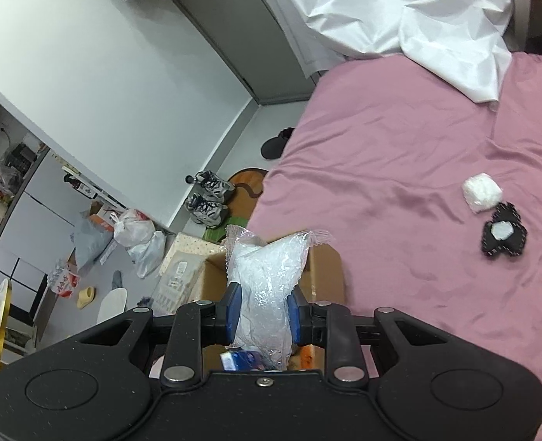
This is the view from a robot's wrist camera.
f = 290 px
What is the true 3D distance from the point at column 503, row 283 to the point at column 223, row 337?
Estimated: 11.3 in.
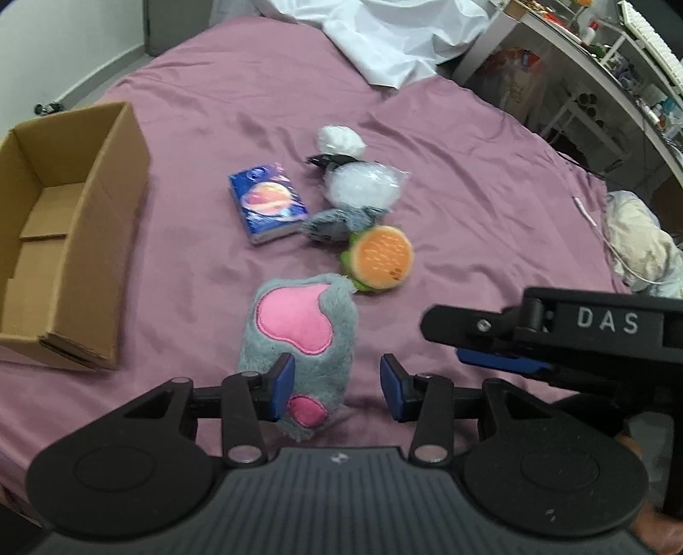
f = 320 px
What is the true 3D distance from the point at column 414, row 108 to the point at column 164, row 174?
Estimated: 13.2 in.
